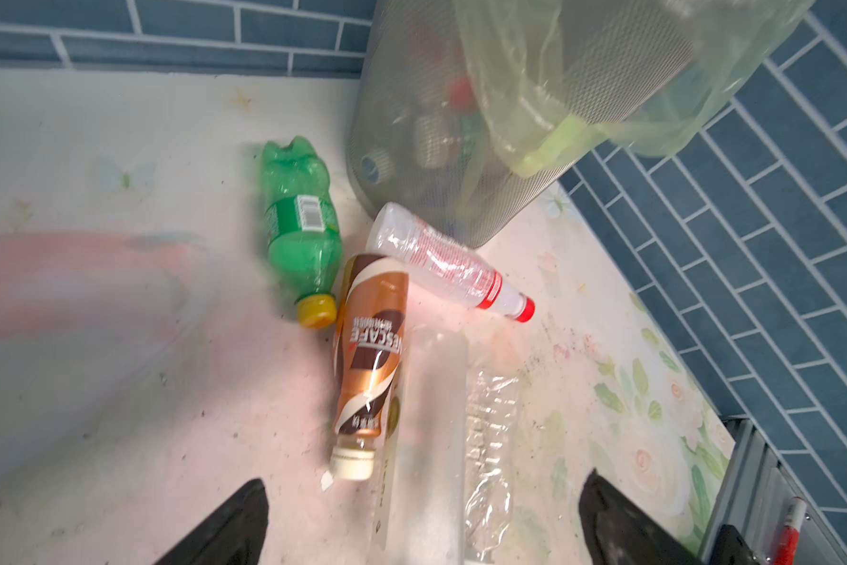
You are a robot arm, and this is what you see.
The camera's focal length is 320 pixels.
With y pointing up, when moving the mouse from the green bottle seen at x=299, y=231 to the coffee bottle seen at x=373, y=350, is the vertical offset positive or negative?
Negative.
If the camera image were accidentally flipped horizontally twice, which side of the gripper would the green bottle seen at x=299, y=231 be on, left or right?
Left.
